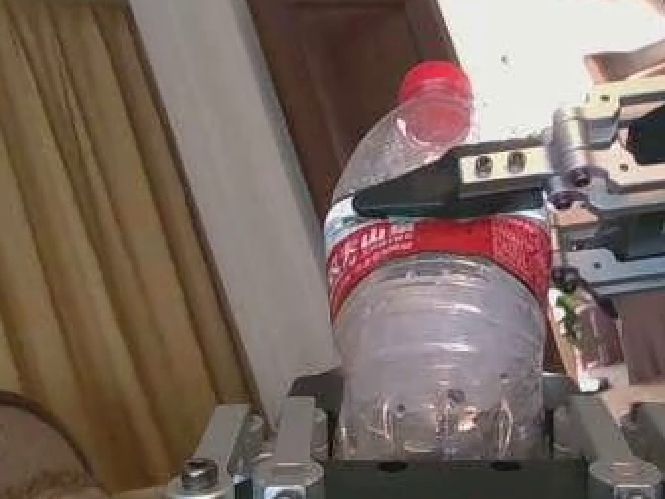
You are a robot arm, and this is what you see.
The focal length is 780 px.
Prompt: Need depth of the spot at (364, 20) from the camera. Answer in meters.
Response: Close to 2.554 m.

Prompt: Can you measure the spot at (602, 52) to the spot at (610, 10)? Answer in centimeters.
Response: About 15.3 cm.

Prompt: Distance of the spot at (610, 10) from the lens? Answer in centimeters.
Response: Approximately 246.3 cm.

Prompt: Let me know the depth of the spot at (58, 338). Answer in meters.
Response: That's 2.582 m.

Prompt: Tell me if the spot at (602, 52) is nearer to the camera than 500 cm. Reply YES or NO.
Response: YES.

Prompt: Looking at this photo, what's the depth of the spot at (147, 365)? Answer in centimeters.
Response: The depth is 283.4 cm.

